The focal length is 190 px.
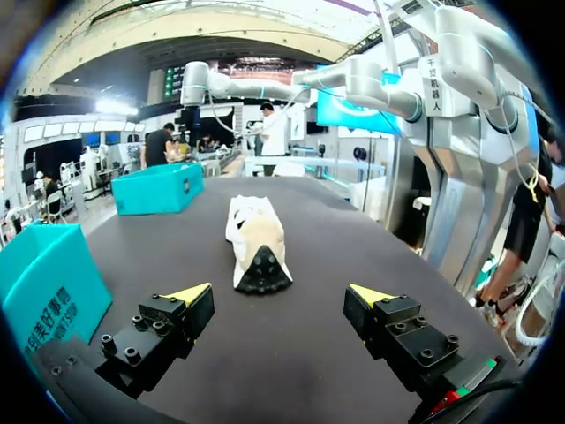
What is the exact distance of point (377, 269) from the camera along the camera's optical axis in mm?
325

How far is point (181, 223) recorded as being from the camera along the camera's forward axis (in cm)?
50.1

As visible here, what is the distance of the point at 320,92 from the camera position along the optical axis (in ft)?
4.819

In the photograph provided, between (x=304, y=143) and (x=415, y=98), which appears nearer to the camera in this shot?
(x=415, y=98)

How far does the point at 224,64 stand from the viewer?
4.023 m

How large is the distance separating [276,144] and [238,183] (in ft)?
6.217

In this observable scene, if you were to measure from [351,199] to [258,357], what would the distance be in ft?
7.984

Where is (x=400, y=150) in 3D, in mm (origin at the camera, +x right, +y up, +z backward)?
(1232, 679, -1554)

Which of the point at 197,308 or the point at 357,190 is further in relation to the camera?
the point at 357,190

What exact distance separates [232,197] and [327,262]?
0.519 m

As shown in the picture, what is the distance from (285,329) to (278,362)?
5.2 cm

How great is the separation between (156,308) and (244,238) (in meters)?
0.187

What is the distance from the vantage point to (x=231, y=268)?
0.329 metres

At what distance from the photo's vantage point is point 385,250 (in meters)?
0.392

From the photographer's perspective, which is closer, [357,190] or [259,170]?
[357,190]

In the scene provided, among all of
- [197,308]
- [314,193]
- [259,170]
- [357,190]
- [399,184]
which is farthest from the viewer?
[259,170]

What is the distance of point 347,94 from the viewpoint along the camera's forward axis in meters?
0.477

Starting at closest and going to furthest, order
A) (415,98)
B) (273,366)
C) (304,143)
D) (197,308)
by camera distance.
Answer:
(197,308) → (273,366) → (415,98) → (304,143)

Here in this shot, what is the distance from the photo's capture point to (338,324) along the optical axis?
21.5cm

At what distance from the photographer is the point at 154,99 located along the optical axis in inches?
167.96

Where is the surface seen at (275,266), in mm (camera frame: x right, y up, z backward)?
(-7, -69, -254)

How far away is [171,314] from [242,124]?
23.216 ft

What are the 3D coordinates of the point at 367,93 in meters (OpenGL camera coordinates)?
(0.269, 0.382, -0.441)
